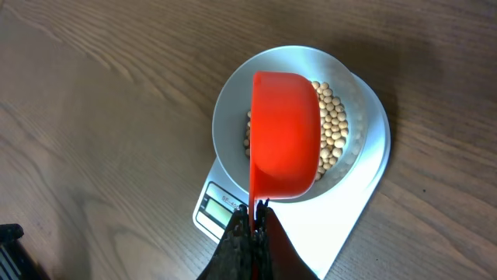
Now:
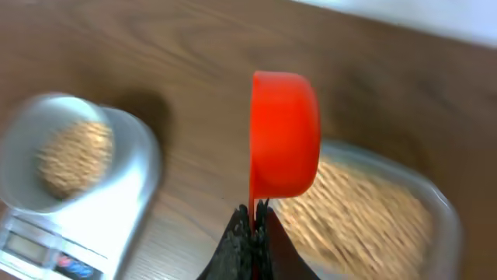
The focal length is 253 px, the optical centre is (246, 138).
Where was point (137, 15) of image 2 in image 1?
out of view
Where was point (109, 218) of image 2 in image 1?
[320, 206]
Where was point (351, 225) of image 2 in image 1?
out of view
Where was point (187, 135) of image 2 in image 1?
[433, 105]
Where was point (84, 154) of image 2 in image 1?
hidden
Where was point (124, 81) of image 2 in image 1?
[331, 22]
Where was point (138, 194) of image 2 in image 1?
[365, 183]
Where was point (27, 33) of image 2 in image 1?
out of view
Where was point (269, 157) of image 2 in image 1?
moved
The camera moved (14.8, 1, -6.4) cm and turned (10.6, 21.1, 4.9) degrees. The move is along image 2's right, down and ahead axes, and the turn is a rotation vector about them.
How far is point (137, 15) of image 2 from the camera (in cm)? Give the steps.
In image 1: out of view, so can't triangulate
Depth by eye: about 37.8 cm
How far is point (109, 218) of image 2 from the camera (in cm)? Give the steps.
In image 1: (320, 206)
Lens distortion: small
With the camera's turn undone = (320, 206) rotated by (-10.6, -21.1, -4.9) degrees = (234, 253)
Disparity in x = 234 - 109 = 125 px
Pixels from centre = 234 - 246 = -12 px
Depth = (focal length * move right - pixels from centre * move ahead) / disparity = (253 * 14.8 - (-12) * (-6.4)) / 125 = (3744.4 - 76.8) / 125 = 3667.6 / 125 = 29.3 cm
